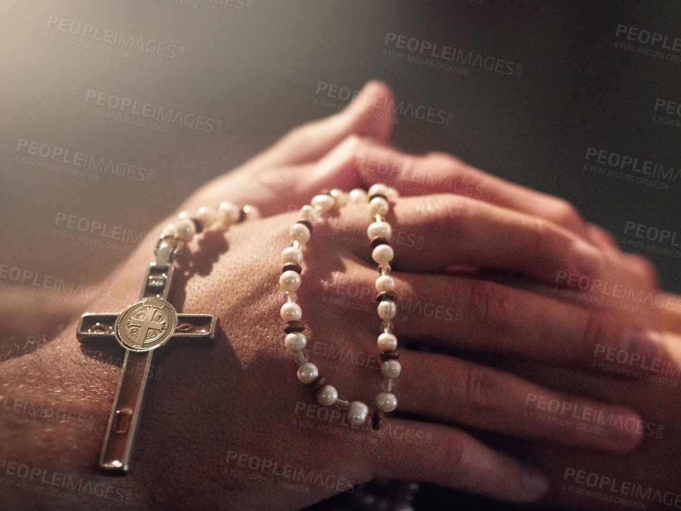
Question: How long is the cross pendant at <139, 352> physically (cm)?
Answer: 5.9 centimetres.

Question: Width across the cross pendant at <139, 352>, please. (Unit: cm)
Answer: Maybe 3.5 centimetres.

